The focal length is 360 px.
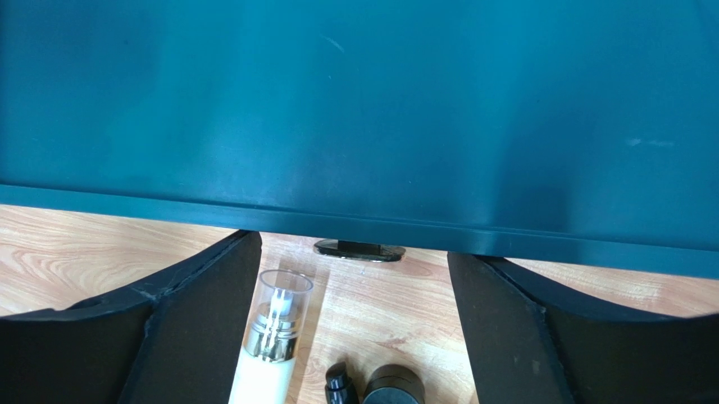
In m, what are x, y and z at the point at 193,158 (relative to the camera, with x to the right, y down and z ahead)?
(-0.057, -0.015, 0.129)

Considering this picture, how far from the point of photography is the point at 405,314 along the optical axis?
0.912 feet

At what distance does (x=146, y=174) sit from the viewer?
0.130 meters

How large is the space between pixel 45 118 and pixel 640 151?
20.8 cm

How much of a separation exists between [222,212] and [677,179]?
14.5cm

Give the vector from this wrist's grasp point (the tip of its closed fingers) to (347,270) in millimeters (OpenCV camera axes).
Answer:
(-4, 38, 136)

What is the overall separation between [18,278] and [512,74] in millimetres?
460

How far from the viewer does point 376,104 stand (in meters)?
0.122

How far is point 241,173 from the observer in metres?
0.126

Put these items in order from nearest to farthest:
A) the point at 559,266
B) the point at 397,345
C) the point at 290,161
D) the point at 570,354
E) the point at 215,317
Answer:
the point at 570,354 → the point at 215,317 → the point at 290,161 → the point at 559,266 → the point at 397,345

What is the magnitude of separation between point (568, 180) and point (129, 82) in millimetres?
157

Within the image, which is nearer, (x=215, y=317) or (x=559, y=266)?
(x=215, y=317)

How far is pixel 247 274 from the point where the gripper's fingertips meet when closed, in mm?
43

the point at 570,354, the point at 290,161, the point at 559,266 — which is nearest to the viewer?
the point at 570,354

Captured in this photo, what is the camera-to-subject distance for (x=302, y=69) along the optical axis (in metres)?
0.126

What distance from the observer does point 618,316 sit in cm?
6.2

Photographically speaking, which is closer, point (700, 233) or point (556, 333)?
point (556, 333)

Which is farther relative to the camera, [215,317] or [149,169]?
[149,169]

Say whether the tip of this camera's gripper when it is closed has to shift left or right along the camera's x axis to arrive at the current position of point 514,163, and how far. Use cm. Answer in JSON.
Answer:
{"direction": "right", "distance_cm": 5.2}

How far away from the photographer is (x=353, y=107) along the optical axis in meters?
0.123

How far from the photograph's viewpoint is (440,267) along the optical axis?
0.271 m

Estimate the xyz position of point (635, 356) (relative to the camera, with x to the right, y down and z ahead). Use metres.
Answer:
(0.040, 0.022, 0.051)

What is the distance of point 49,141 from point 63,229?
26.3cm

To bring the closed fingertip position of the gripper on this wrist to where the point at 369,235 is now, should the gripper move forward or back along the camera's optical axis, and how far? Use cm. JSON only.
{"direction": "back", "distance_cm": 3.3}

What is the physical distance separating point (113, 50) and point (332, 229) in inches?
4.24

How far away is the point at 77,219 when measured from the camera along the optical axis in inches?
13.14

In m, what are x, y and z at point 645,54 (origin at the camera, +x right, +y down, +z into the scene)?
(0.093, -0.047, 0.114)
